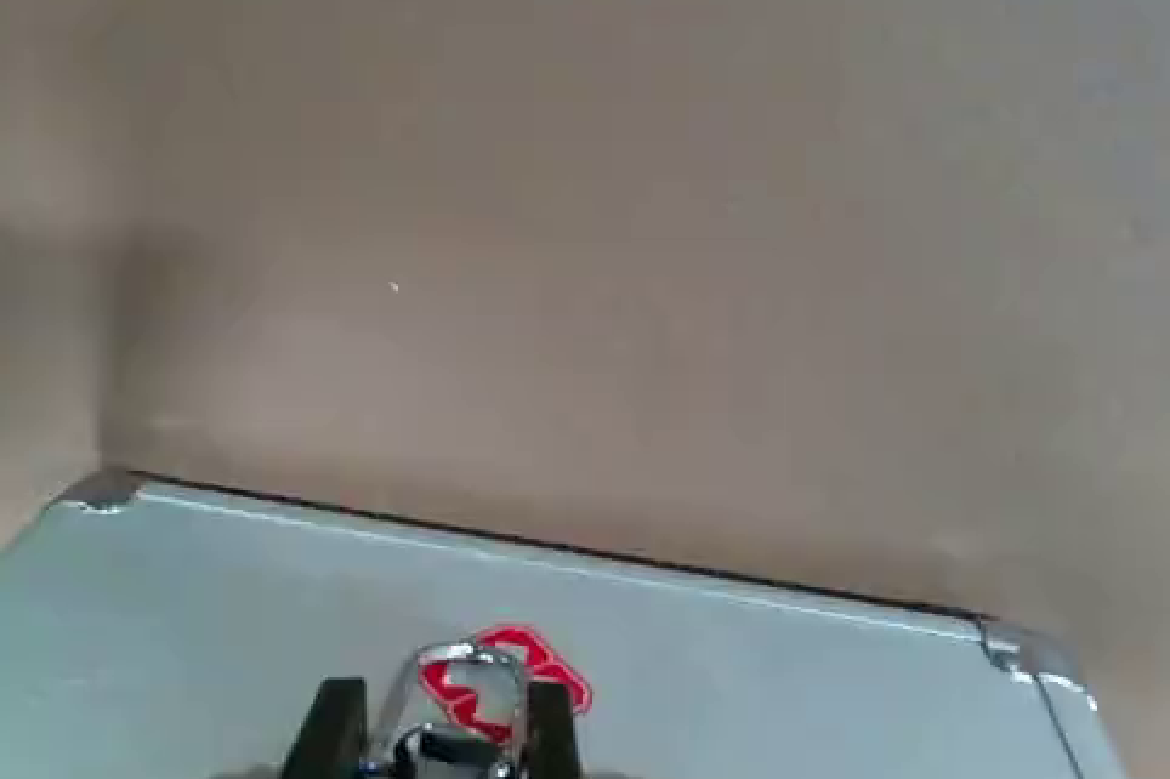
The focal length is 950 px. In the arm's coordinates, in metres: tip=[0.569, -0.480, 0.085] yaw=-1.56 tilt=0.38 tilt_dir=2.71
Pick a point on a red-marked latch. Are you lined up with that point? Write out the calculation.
Red-marked latch: pixel (438, 678)
Spot straight below the gripper: (449, 731)
Gap right in the image ≈ -0.010 m
Gap up in the image ≈ -0.015 m (measured parallel to the ground, though from here the point appears above the landing spot)
Image right, in the arm's axes = (cos(yaw), sin(yaw)) = (cos(-1.56), sin(-1.56)) = (0.011, -1.000)
Image up, in the arm's axes = (-sin(yaw), cos(yaw)) = (1.000, 0.011)
Move = gap right · image right + gap up · image up = -0.010 · (0.011, -1.000) + (-0.015) · (1.000, 0.011) = (-0.015, 0.010) m
Goal = tip + move = (0.569, -0.480) + (-0.015, 0.010) = (0.554, -0.470) m
Length of the move = √((-0.015)² + 0.010²) = 0.018 m
Lined up (within 0.02 m)? 0.018 < 0.02, so yes
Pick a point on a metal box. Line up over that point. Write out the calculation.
Metal box: pixel (132, 661)
Spot straight below the gripper: (449, 731)
Gap right in the image ≈ -0.070 m
Gap up in the image ≈ -0.010 m (measured parallel to the ground, though from here the point appears above the landing spot)
Image right, in the arm's axes = (cos(yaw), sin(yaw)) = (cos(-1.56), sin(-1.56)) = (0.011, -1.000)
Image up, in the arm's axes = (-sin(yaw), cos(yaw)) = (1.000, 0.011)
Move = gap right · image right + gap up · image up = -0.070 · (0.011, -1.000) + (-0.010) · (1.000, 0.011) = (-0.011, 0.070) m
Goal = tip + move = (0.569, -0.480) + (-0.011, 0.070) = (0.558, -0.410) m
Length of the move = √((-0.011)² + 0.070²) = 0.071 m
Lined up before the move (within 0.02 m)? 0.071 ≥ 0.02, so no
